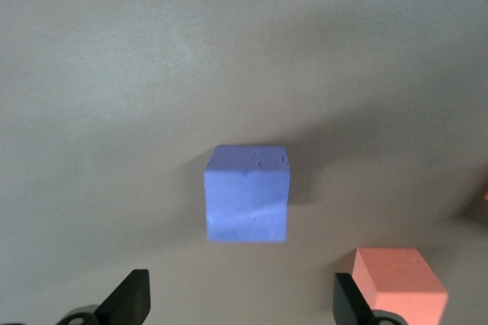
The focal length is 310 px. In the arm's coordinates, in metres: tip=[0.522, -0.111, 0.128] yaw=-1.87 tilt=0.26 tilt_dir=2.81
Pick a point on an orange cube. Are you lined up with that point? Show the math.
Orange cube: at (396, 283)
Where the gripper would land: (247, 220)
Offset right in the picture ~ 0.124 m
Offset up in the picture ~ -0.070 m
Picture right, in the arm's axes = (cos(yaw), sin(yaw)) = (cos(-1.87), sin(-1.87)) = (-0.295, -0.956)
Picture up, in the arm's axes = (-sin(yaw), cos(yaw)) = (0.956, -0.295)
Move = offset right * picture right + offset up * picture up = 0.124 * (-0.295, -0.956) + (-0.070) * (0.956, -0.295) = (-0.104, -0.098) m
New position = tip + move = (0.522, -0.111) + (-0.104, -0.098) = (0.418, -0.209) m
Length of the move = sqrt((-0.104)**2 + (-0.098)**2) = 0.143 m
Lined up (within 0.02 m)? 0.143 >= 0.02, so no
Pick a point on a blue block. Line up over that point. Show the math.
Blue block: at (247, 178)
Where the gripper would land: (247, 220)
Offset right in the picture ~ 0.001 m
Offset up in the picture ~ 0.035 m
Picture right, in the arm's axes = (cos(yaw), sin(yaw)) = (cos(-1.87), sin(-1.87)) = (-0.295, -0.956)
Picture up, in the arm's axes = (-sin(yaw), cos(yaw)) = (0.956, -0.295)
Move = offset right * picture right + offset up * picture up = 0.001 * (-0.295, -0.956) + 0.035 * (0.956, -0.295) = (0.033, -0.011) m
New position = tip + move = (0.522, -0.111) + (0.033, -0.011) = (0.555, -0.122) m
Length of the move = sqrt(0.033**2 + (-0.011)**2) = 0.035 m
Lined up before the move (within 0.02 m)? 0.035 >= 0.02, so no
